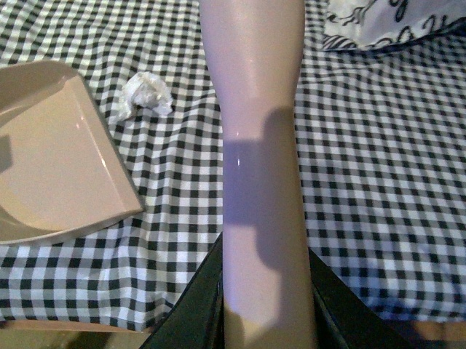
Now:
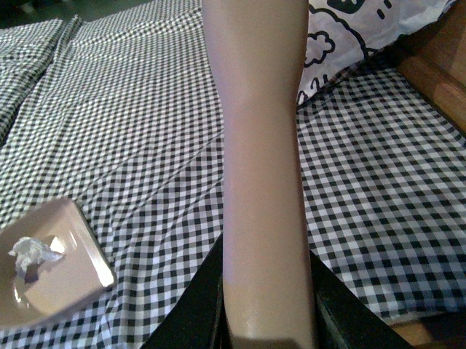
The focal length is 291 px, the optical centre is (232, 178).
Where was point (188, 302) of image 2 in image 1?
on the gripper
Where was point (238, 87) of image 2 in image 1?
moved
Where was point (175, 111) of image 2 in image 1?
out of view
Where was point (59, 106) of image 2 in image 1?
out of view
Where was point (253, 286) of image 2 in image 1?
moved
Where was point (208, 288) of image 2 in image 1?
on the gripper
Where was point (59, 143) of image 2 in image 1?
out of view
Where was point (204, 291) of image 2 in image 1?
on the gripper
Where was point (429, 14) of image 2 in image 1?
out of view
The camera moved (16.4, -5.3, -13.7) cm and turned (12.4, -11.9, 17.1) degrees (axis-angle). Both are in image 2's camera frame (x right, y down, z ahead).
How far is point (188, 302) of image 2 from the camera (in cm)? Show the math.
In image 1: it moves with the camera, so can't triangulate
Depth ≈ 6.8 cm
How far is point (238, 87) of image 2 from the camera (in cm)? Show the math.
In image 1: it moved, so can't triangulate
Depth ≈ 9.3 cm
